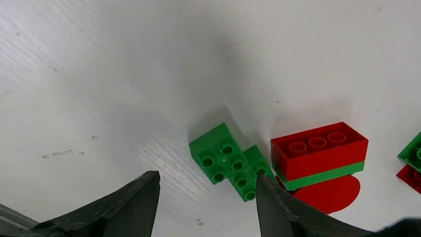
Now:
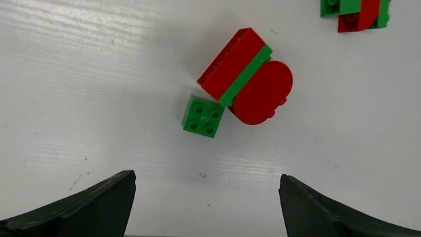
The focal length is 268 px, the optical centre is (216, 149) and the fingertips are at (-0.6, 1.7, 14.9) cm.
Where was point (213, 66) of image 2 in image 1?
[301, 142]
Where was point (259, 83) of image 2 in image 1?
[328, 188]
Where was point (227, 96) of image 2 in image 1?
[298, 182]
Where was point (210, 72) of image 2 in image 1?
[296, 146]
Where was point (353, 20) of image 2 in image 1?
out of view
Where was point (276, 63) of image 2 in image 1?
[355, 180]
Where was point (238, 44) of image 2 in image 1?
[345, 145]
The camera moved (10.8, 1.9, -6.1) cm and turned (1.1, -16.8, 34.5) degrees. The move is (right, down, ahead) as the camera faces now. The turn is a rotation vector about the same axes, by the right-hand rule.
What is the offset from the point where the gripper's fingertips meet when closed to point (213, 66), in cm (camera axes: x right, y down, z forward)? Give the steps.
Same point in image 1: (301, 142)
Lens distortion: small
Without the rotation = (301, 142) rotated by (-1.1, 16.8, -34.5) degrees = (372, 67)
Disparity in x = 372 - 213 = 159 px
Pixels from centre = 372 - 216 = 156 px
Depth = (focal length × move right - pixels from centre × move ahead) / disparity = (268 × 10.8 - 156 × (-6.1)) / 159 = (2894.4 - (-951.6)) / 159 = 3846 / 159 = 24.2 cm
Right of the camera = (x - centre x) × depth / focal length = (213 - 216) × 24.2 / 268 = -0.3 cm
Down from the camera = (y - centre y) × depth / focal length = (66 - 149) × 24.2 / 268 = -7.5 cm
From the fingertips = (right, down, depth) - fingertips = (-0.3, -7.5, 24.2) - (-0.6, 1.7, 14.9) = (0.3, -9.2, 9.3) cm
Is that point where the fingertips would close? no
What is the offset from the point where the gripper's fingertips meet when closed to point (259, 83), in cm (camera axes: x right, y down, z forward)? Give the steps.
Same point in image 1: (328, 188)
Lens distortion: small
Without the rotation = (328, 188) rotated by (-1.1, 16.8, -34.5) degrees = (437, 91)
Disparity in x = 437 - 259 = 178 px
Pixels from centre = 437 - 216 = 221 px
Depth = (focal length × move right - pixels from centre × move ahead) / disparity = (268 × 10.8 - 221 × (-6.1)) / 178 = (2894.4 - (-1348.1)) / 178 = 4242.5 / 178 = 23.8 cm
Right of the camera = (x - centre x) × depth / focal length = (259 - 216) × 23.8 / 268 = 3.8 cm
Down from the camera = (y - centre y) × depth / focal length = (83 - 149) × 23.8 / 268 = -5.9 cm
From the fingertips = (right, down, depth) - fingertips = (3.8, -5.9, 23.8) - (-0.6, 1.7, 14.9) = (4.4, -7.6, 8.9) cm
Is that point where the fingertips would close? no
